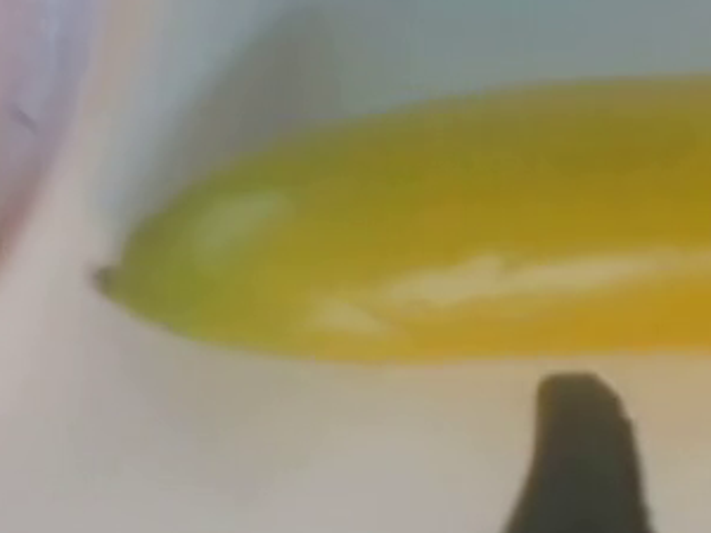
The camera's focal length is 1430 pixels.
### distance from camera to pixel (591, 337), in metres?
~0.186m.

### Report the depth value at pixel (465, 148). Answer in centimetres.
~18.6cm.

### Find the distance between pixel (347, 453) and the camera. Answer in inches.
~8.5in.

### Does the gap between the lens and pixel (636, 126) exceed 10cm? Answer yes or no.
Yes.

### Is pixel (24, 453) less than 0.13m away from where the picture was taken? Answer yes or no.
No.

